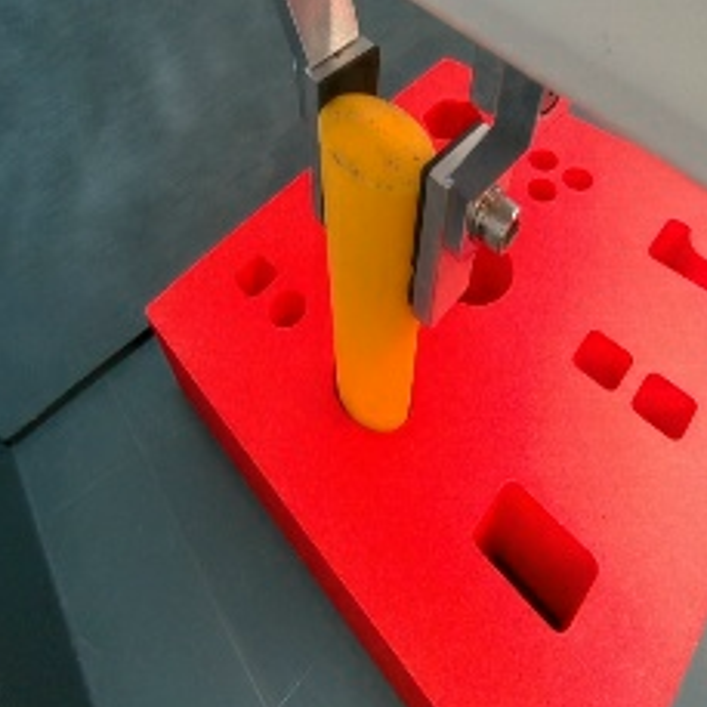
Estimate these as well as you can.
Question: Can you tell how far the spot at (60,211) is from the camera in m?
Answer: roughly 0.269 metres

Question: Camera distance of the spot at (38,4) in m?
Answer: roughly 0.264 metres

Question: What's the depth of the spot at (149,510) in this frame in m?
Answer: roughly 0.238 metres

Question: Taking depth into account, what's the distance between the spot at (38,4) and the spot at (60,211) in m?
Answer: roughly 0.086 metres

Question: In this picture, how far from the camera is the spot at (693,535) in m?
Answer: roughly 0.158 metres

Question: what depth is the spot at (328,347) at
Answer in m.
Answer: roughly 0.212 metres

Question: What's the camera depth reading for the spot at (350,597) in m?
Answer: roughly 0.166 metres

